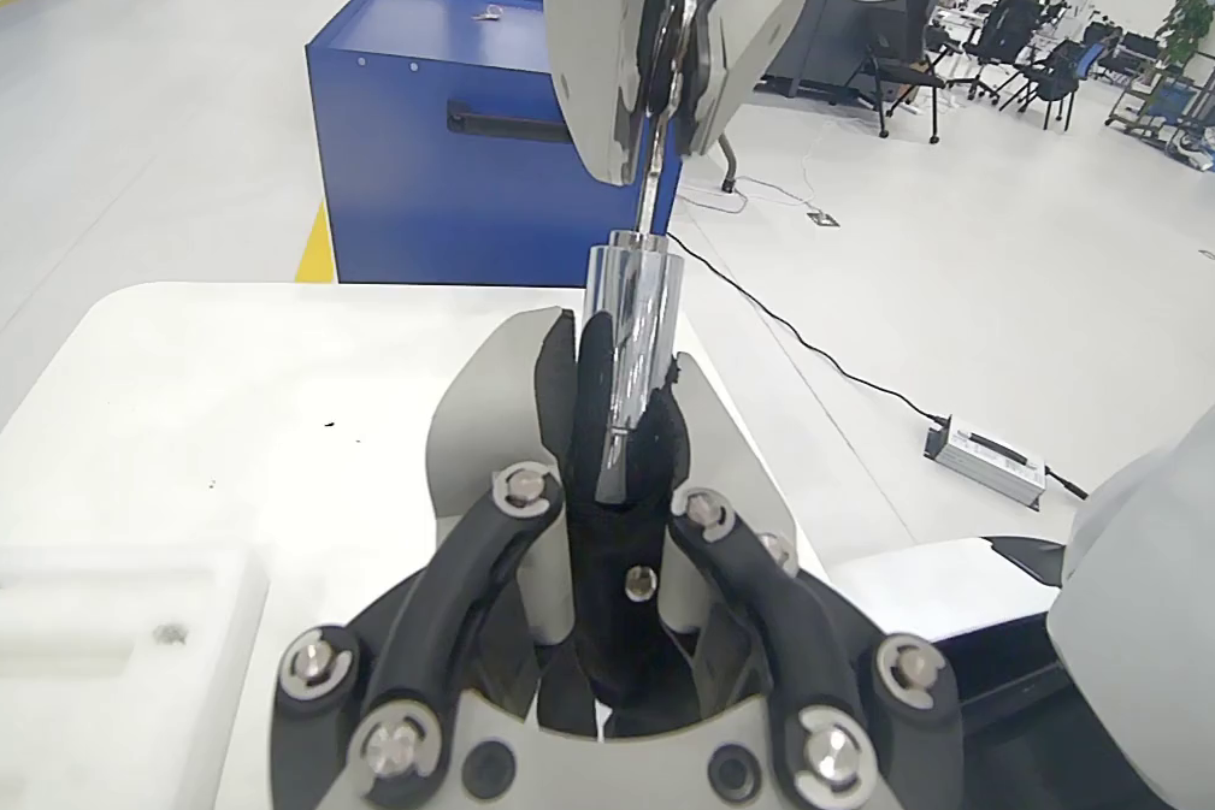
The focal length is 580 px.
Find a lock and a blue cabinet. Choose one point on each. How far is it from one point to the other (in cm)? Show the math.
Lock: at (636, 335), depth ≈ 11.9 cm
Blue cabinet: at (444, 130), depth ≈ 61.1 cm
Difference across the image ≈ 30.9 cm
Depth difference = 61.1 - 11.9 = 49.2 cm
Total distance = sqrt(difference across the image^2 + depth difference^2) = sqrt(30.9^2 + 49.2^2) = 58.1 cm
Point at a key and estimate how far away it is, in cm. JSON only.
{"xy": [665, 71], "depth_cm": 9.8}
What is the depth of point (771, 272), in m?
2.167
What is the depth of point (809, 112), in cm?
398.5
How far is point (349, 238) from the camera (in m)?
0.668
